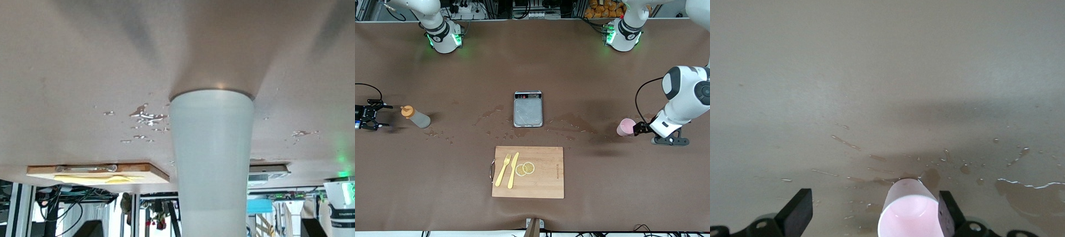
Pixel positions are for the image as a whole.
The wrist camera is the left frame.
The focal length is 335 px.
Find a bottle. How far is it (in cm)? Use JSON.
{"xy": [210, 186], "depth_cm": 23.5}
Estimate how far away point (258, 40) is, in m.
0.180
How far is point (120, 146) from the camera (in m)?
0.467
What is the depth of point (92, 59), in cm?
19.5
